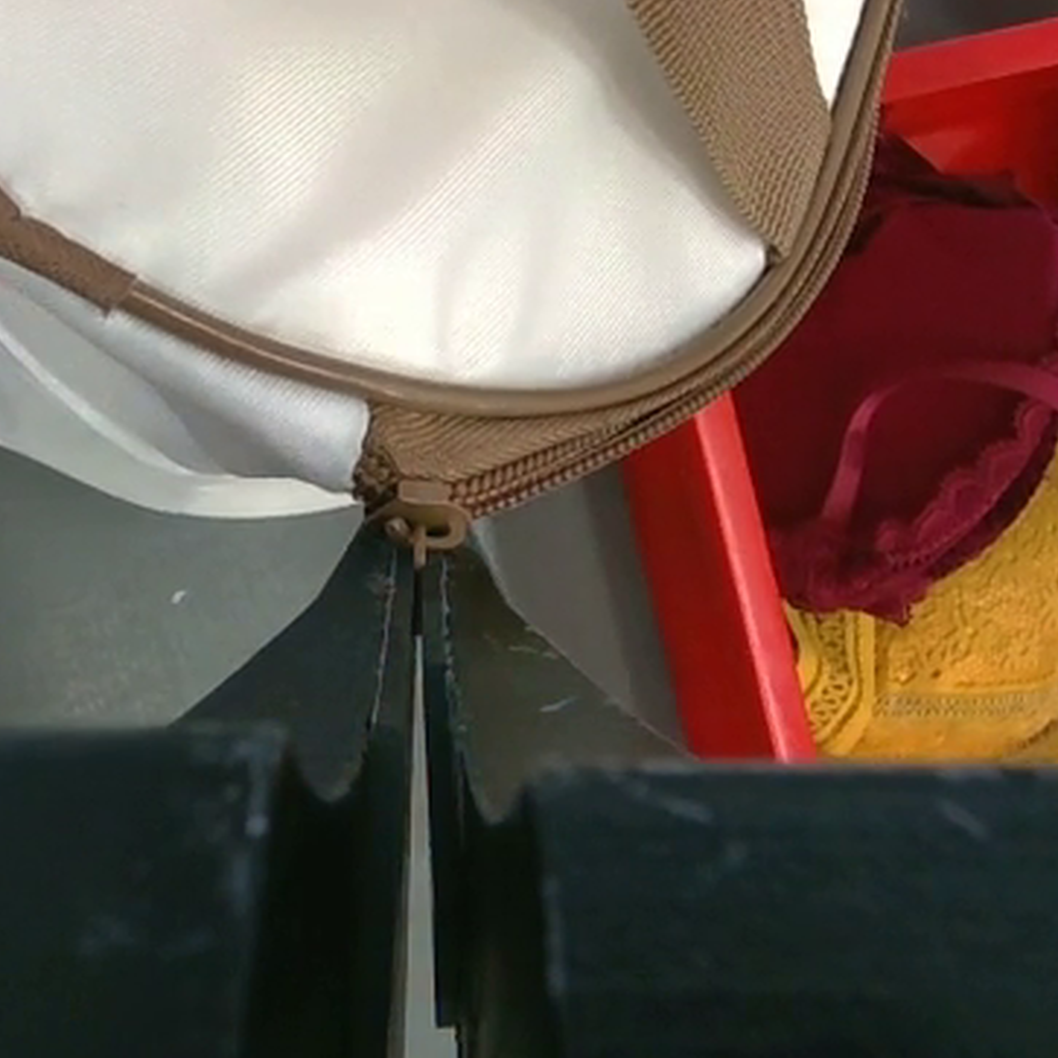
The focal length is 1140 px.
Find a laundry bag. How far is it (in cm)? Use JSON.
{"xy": [342, 100], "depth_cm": 13.0}
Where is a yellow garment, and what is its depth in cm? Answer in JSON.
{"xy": [989, 674], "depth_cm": 35.7}
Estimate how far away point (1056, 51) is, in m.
0.344
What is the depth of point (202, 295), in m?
0.123
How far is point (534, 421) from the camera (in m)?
0.134
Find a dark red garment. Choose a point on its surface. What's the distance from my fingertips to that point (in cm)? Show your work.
Where the fingertips would meet: at (418, 539), depth ≈ 14.9 cm
Dark red garment: at (904, 418), depth ≈ 31.7 cm
Forward = object depth - fingertip depth = 31.7 - 14.9 = 16.8 cm
Right of the fingertips ≈ 13.7 cm
Down from the fingertips ≈ -1.2 cm
Total distance = sqrt(forward^2 + right^2 + down^2) = sqrt(16.8^2 + 13.7^2 + (-1.2)^2) = 21.7 cm
